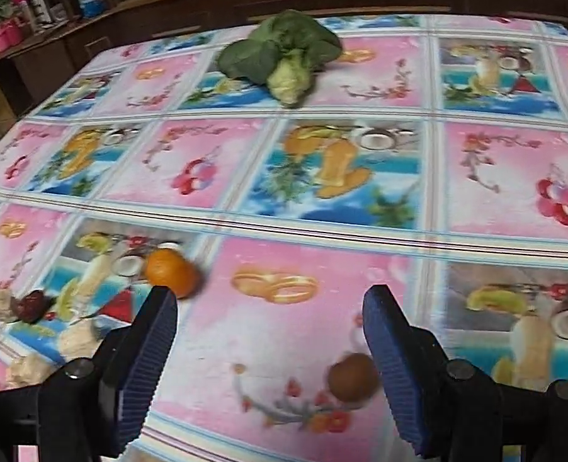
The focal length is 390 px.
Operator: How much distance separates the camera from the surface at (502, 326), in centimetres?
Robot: 18.2 centimetres.
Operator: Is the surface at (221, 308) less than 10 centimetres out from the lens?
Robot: No.
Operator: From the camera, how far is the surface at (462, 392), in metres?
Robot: 0.069 metres.
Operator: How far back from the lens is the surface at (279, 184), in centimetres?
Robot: 29.2 centimetres.
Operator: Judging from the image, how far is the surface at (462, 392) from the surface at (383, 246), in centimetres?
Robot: 16.9 centimetres.
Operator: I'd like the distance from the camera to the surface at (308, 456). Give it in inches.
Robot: 6.3 inches.
